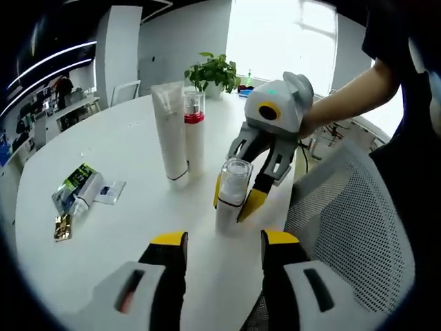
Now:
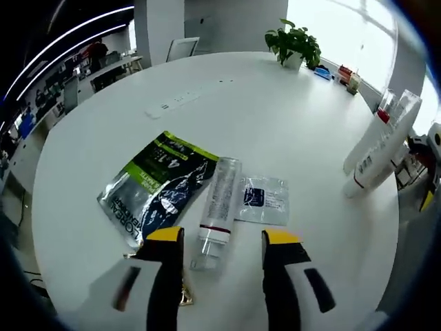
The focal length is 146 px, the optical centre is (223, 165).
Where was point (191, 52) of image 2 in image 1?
[134, 94]
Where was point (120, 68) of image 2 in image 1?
[82, 108]
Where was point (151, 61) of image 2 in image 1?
[107, 101]
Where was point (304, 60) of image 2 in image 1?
[223, 86]
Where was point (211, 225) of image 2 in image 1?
[78, 196]
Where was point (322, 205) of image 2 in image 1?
[143, 195]
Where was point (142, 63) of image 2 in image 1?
[100, 104]
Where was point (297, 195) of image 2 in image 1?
[127, 189]
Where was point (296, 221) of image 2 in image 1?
[120, 203]
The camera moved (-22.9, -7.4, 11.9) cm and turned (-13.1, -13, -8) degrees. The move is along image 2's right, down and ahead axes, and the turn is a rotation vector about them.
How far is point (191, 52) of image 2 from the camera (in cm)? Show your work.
In image 1: (134, 94)
Lens distortion: too large to triangulate
Estimated depth ~ 95.5 cm
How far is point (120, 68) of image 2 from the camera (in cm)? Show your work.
In image 1: (82, 108)
Lens distortion: too large to triangulate
Estimated depth ~ 181.6 cm
